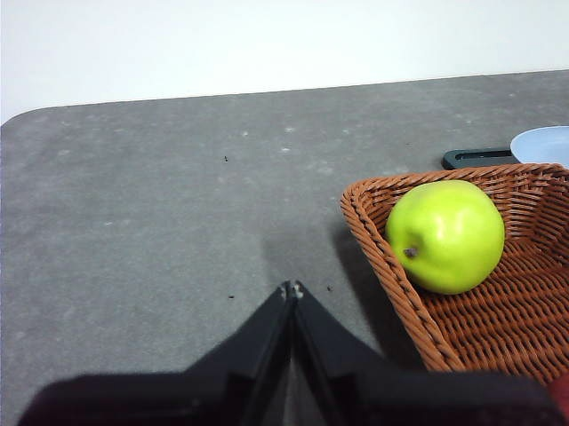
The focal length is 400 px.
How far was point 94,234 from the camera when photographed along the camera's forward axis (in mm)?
368

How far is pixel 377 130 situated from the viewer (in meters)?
0.562

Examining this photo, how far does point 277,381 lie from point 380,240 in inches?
6.04

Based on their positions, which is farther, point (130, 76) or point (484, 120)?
point (130, 76)

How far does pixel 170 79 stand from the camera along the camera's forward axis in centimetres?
68.8

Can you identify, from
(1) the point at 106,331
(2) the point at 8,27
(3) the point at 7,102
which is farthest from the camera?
(3) the point at 7,102

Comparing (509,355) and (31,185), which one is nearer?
(509,355)

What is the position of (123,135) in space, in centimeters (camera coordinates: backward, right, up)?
(-56.8, -23.5, 11.0)

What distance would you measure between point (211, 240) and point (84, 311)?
0.112 metres

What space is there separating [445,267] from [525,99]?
1.784ft

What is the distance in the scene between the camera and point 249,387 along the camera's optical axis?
0.070 meters

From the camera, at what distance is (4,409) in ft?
0.746

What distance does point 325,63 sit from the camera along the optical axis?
71.8cm

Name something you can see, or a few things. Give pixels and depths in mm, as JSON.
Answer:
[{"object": "green apple", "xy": [446, 236], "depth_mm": 239}, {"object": "basket", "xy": [382, 254], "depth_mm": 233}]

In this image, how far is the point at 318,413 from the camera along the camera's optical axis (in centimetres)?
8.6

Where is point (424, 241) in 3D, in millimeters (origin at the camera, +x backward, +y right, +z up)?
(-241, 79, -17)

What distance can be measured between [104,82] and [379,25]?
0.474 meters

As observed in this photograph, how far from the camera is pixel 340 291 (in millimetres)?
300
